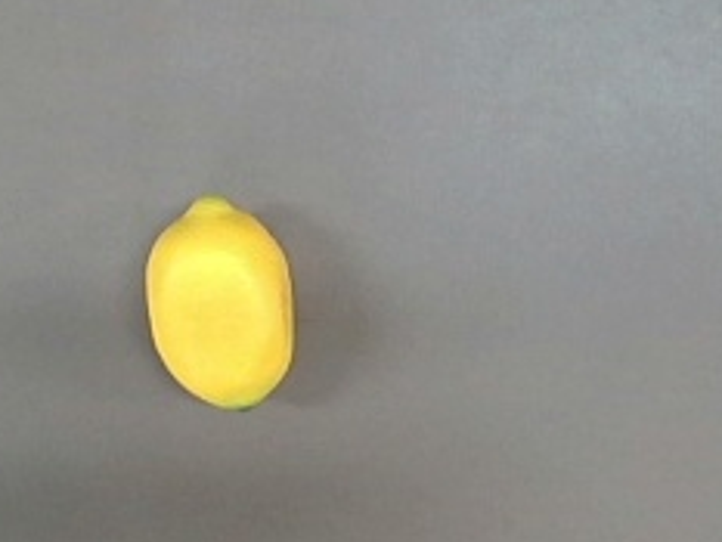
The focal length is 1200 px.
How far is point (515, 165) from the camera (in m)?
0.542
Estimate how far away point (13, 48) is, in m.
0.533
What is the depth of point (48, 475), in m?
0.560
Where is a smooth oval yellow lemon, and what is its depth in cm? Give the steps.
Location: (218, 274)
Edges: (220, 199), (220, 407)
Apparent span = 407 - 199 = 208 px
Real span ~ 8.8 cm
Distance = focal length * real span / apparent span = 1200 * 8.8 / 208 = 50.8 cm
